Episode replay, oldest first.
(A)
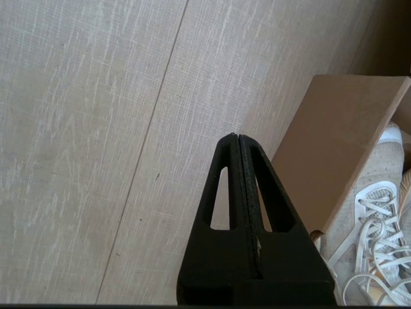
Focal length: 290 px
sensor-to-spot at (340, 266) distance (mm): 308
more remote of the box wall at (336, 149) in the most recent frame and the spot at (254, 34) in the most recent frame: spot at (254, 34) in the most recent frame
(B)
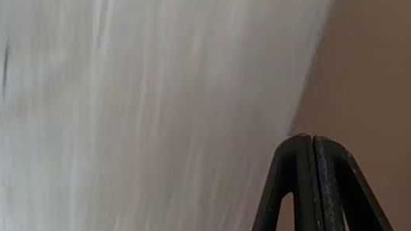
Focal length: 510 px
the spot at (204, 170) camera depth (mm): 191
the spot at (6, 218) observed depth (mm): 186
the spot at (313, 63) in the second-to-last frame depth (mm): 307
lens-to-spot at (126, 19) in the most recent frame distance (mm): 153
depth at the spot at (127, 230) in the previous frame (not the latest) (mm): 317
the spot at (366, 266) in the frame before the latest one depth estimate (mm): 296
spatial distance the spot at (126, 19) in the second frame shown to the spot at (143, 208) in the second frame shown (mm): 76
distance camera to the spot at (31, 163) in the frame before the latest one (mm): 278
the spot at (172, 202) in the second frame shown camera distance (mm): 197
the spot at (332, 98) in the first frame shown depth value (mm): 267
